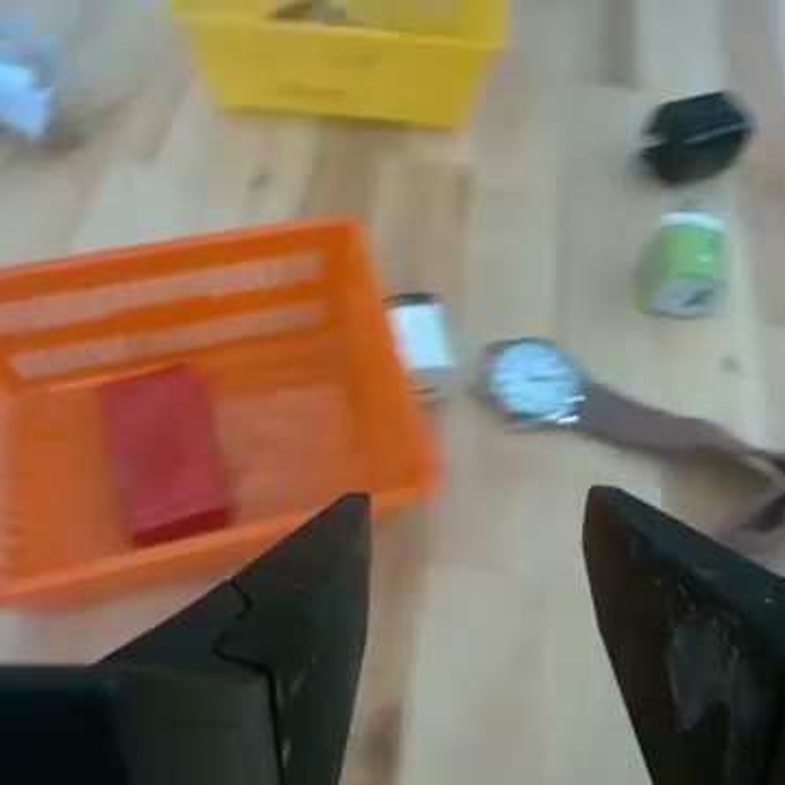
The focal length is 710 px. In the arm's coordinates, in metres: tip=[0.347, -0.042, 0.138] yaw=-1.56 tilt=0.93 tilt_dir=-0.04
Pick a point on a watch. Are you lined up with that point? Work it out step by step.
Watch: at (535, 382)
Spot straight below the gripper: (427, 701)
Gap right in the image ≈ 0.044 m
Gap up in the image ≈ 0.120 m
Image right, in the arm's axes = (cos(yaw), sin(yaw)) = (cos(-1.56), sin(-1.56)) = (0.011, -1.000)
Image up, in the arm's axes = (-sin(yaw), cos(yaw)) = (1.000, 0.011)
Move = gap right * image right + gap up * image up = 0.044 * (0.011, -1.000) + 0.120 * (1.000, 0.011) = (0.120, -0.043) m
Target = tip + move = (0.347, -0.042) + (0.120, -0.043) = (0.467, -0.085) m
Length of the move = sqrt(0.120^2 + (-0.043)^2) = 0.127 m
Lined up (within 0.02 m)? 0.127 >= 0.02, so no
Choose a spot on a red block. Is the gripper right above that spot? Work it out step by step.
Red block: at (164, 445)
Spot straight below the gripper: (427, 701)
Gap right in the image ≈ -0.094 m
Gap up in the image ≈ 0.080 m
Image right, in the arm's axes = (cos(yaw), sin(yaw)) = (cos(-1.56), sin(-1.56)) = (0.011, -1.000)
Image up, in the arm's axes = (-sin(yaw), cos(yaw)) = (1.000, 0.011)
Move = gap right * image right + gap up * image up = -0.094 * (0.011, -1.000) + 0.080 * (1.000, 0.011) = (0.079, 0.095) m
Target = tip + move = (0.347, -0.042) + (0.079, 0.095) = (0.426, 0.053) m
Length of the move = sqrt(0.079^2 + 0.095^2) = 0.124 m
Lined up (within 0.02 m)? 0.124 >= 0.02, so no
